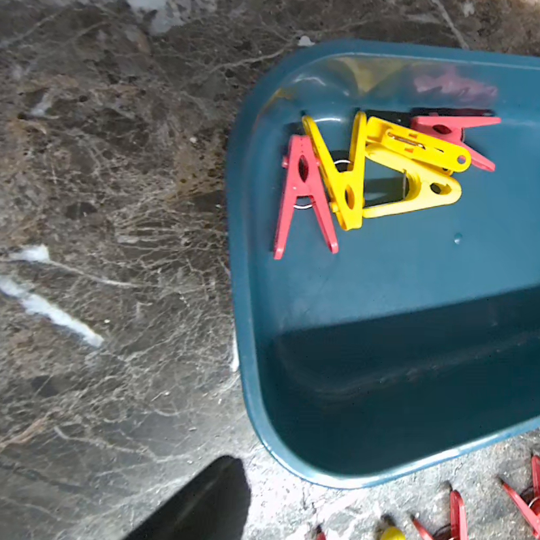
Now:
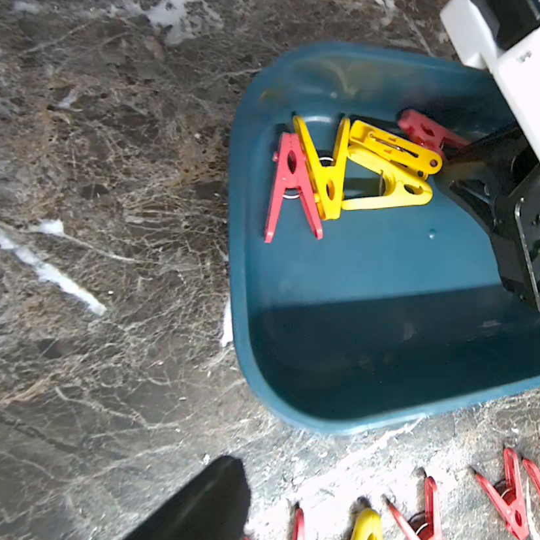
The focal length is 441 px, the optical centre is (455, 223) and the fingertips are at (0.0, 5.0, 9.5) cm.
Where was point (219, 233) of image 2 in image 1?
[223, 249]
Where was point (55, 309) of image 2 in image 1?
[46, 343]
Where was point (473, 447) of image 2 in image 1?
[500, 457]
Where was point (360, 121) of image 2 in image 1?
[376, 118]
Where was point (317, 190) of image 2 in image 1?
[333, 199]
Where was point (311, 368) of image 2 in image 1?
[332, 394]
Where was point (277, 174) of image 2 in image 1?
[287, 183]
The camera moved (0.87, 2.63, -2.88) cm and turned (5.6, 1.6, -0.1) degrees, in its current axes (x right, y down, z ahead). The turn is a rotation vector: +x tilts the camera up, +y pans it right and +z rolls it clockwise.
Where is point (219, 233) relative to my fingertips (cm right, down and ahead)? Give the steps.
Match in image 1: (223, 249)
Lens distortion: small
With the camera's turn undone = (223, 249) rotated by (-5.6, -1.6, 0.1) degrees = (204, 293)
Shift in y = 293 − 233 = 60 px
Pixels from centre = 293 − 223 = 70 px
Depth = (focal length × move down − pixels from centre × move ahead) ÷ shift = (441 × 2.63 − 70 × (-2.88)) ÷ 60 = (1159.83 − (-201.6)) ÷ 60 = 1361.43 ÷ 60 = 22.7 cm
Right of the camera = (x − centre x) × depth ÷ focal length = (219 − 455) × 22.7 ÷ 441 = -12.1 cm
Down from the camera = (y − centre y) × depth ÷ focal length = (233 − 223) × 22.7 ÷ 441 = 0.5 cm
Offset = (right, down, depth) − fingertips = (-12.1, 0.5, 22.7) − (0.0, 5.0, 9.5) = (-12.1, -4.5, 13.2) cm
Would closing now pinch that exact spot? no
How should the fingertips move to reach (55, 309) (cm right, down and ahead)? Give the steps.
Match in image 1: (46, 343)
Lens distortion: small
With the camera's turn undone = (46, 343) rotated by (-5.6, -1.6, 0.1) degrees = (8, 394)
Shift in y = 394 − 309 = 85 px
Pixels from centre = 394 − 223 = 171 px
Depth = (focal length × move down − pixels from centre × move ahead) ÷ shift = (441 × 2.63 − 171 × (-2.88)) ÷ 85 = (1159.83 − (-492.48)) ÷ 85 = 1652.31 ÷ 85 = 19.4 cm
Right of the camera ≈ -17.7 cm
Down from the camera ≈ 3.6 cm
Offset = (right, down, depth) − fingertips = (-17.7, 3.6, 19.4) − (0.0, 5.0, 9.5) = (-17.7, -1.4, 9.9) cm
Would closing now pinch that exact spot? no
